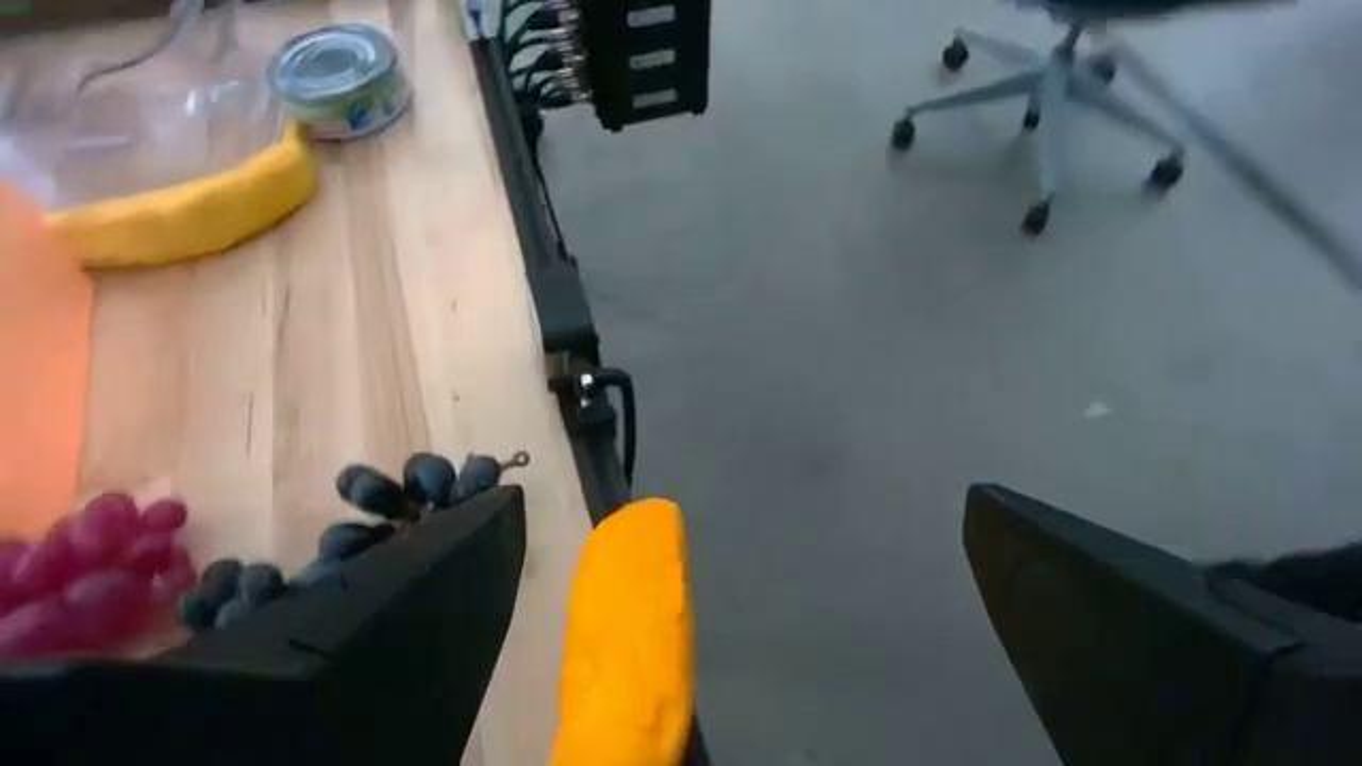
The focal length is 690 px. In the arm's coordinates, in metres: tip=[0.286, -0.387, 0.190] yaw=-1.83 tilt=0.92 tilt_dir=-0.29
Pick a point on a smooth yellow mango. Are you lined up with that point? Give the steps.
Smooth yellow mango: pixel (626, 692)
Spot straight below the gripper: (699, 682)
Error right in the image: about -0.026 m
Error up in the image: about -0.005 m
Image right, in the arm's axes = (cos(yaw), sin(yaw)) = (cos(-1.83), sin(-1.83)) = (-0.256, -0.967)
Image up, in the arm's axes = (-sin(yaw), cos(yaw)) = (0.967, -0.256)
Move = error right * image right + error up * image up = -0.026 * (-0.256, -0.967) + (-0.005) * (0.967, -0.256) = (0.002, 0.026) m
New position = tip + move = (0.286, -0.387) + (0.002, 0.026) = (0.288, -0.361) m
Distance to move = sqrt(0.002^2 + 0.026^2) = 0.026 m
Lined up (within 0.02 m)? 0.026 >= 0.02, so no
